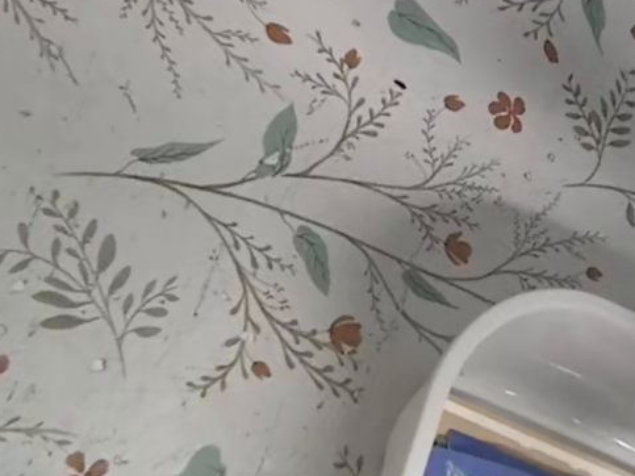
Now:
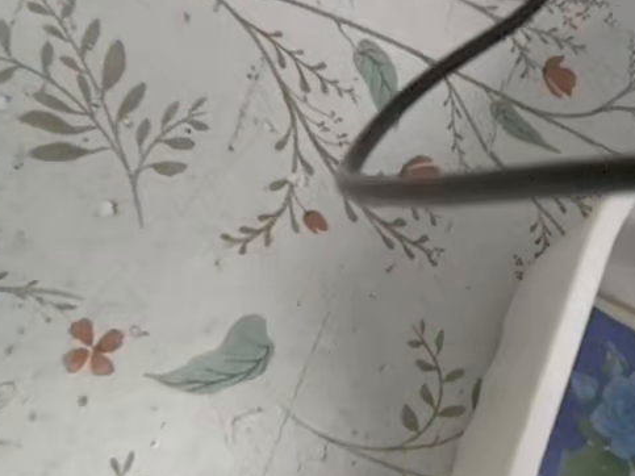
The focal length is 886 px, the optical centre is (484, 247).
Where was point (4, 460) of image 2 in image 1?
out of view
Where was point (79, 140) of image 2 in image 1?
[78, 312]
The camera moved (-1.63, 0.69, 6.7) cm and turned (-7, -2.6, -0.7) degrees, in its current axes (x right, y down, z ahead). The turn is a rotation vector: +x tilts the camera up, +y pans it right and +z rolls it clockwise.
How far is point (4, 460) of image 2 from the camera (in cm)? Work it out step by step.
Same point in image 1: out of view, so can't triangulate
Depth ≈ 18.5 cm
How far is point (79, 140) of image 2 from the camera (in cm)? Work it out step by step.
Same point in image 1: (78, 312)
Lens distortion: small, but non-square pixels can throw off triangulation
Depth ≈ 20.1 cm
